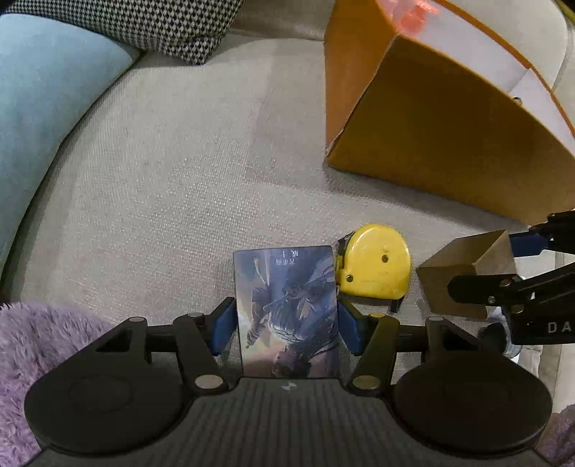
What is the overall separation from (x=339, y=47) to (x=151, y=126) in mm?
167

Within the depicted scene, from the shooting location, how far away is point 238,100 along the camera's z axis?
206mm

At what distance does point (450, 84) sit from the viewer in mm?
104

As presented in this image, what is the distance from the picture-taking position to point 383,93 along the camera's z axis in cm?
12.3

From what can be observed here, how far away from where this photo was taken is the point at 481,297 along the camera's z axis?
0.444 ft

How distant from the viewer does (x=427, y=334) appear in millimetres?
83

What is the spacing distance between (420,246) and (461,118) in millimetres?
109

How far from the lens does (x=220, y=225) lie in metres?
0.17

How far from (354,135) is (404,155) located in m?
0.04

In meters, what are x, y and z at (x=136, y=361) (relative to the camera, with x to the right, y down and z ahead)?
(-0.043, 0.034, 0.061)

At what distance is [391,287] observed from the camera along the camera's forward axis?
0.17m

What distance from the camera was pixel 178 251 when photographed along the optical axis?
0.541 ft

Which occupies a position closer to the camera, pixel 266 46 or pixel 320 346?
pixel 320 346

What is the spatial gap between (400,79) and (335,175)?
9.7cm

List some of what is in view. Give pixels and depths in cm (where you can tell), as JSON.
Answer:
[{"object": "houndstooth cushion", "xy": [161, 25], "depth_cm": 16.2}, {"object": "yellow tape measure", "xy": [373, 265]}, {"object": "purple fluffy throw", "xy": [43, 344]}, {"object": "light blue cushion", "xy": [47, 107]}, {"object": "flat picture card box", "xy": [287, 308], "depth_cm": 12.9}]

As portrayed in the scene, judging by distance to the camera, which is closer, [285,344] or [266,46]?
[285,344]

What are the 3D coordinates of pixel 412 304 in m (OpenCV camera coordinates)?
(0.094, 0.052, 0.194)
